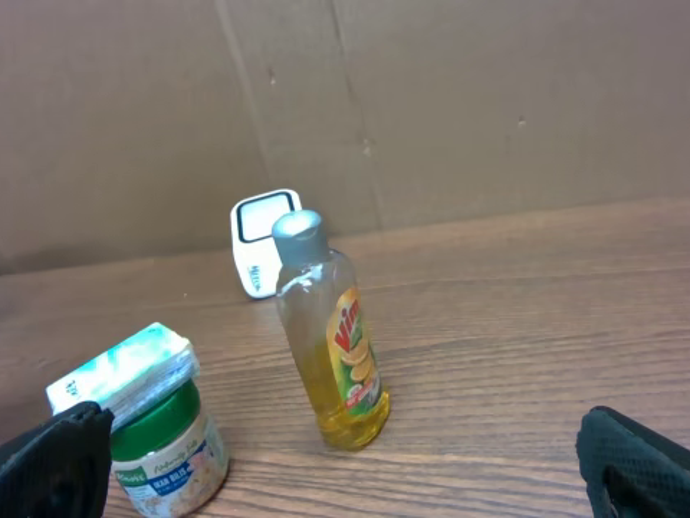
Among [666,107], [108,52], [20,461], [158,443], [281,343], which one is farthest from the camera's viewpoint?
[108,52]

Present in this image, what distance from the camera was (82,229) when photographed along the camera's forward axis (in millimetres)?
822

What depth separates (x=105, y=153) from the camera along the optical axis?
72.8cm

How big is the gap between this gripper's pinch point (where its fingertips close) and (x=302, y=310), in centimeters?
19.3

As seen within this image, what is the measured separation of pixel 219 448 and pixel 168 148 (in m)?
0.502

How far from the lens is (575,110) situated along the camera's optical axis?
0.524 m

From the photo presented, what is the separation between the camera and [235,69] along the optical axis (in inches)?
23.87

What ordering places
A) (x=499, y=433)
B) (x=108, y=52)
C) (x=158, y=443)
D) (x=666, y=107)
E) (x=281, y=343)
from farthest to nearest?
(x=108, y=52)
(x=666, y=107)
(x=281, y=343)
(x=499, y=433)
(x=158, y=443)

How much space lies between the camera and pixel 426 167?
603 mm

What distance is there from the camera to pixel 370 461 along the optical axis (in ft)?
1.025

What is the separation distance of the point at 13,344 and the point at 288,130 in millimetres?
454

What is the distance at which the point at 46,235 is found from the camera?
853 mm

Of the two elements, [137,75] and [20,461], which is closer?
[20,461]

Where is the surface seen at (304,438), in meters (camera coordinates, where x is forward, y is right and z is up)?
(0.346, -0.030, -0.132)

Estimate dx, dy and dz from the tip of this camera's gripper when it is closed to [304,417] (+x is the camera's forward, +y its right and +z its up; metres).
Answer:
(0.269, -0.034, -0.089)

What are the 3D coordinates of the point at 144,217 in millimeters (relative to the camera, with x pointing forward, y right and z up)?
(770, -328, 67)

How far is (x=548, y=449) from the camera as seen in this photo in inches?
11.24

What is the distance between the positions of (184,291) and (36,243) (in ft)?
1.431

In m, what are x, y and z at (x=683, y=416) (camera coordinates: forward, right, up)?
(0.282, 0.210, -0.098)

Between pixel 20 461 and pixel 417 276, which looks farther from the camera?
pixel 417 276

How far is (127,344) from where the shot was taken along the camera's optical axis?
29.9cm

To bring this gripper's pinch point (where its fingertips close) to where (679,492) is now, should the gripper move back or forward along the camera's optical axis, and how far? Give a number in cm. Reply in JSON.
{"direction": "back", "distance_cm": 2.9}

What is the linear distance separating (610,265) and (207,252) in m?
0.559

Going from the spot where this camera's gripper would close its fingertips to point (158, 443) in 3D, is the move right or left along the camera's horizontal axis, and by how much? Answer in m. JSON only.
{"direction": "left", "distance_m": 0.114}

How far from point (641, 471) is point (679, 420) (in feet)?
0.877

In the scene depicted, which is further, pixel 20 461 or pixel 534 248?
pixel 534 248

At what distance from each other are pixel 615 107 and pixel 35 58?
30.67 inches
